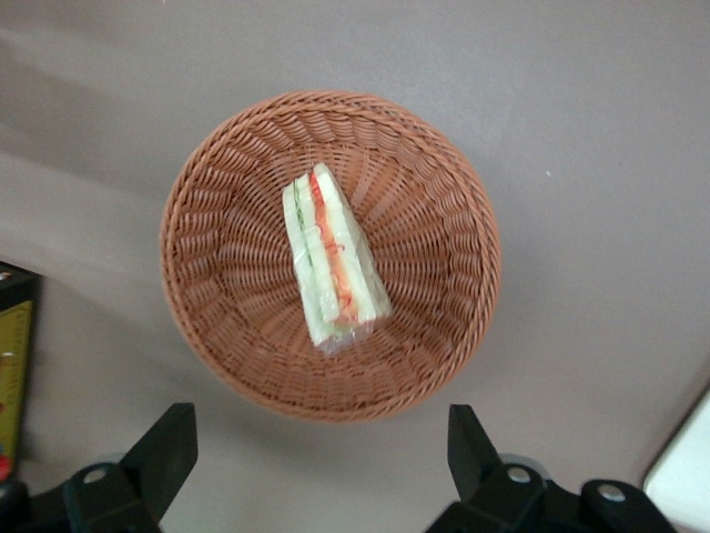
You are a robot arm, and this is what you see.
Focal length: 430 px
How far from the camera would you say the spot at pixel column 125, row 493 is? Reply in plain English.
It's about 101 mm away.
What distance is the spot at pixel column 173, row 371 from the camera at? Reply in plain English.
Around 469 mm.
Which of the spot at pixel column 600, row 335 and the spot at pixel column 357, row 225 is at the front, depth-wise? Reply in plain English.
Pretty sure it's the spot at pixel column 357, row 225.
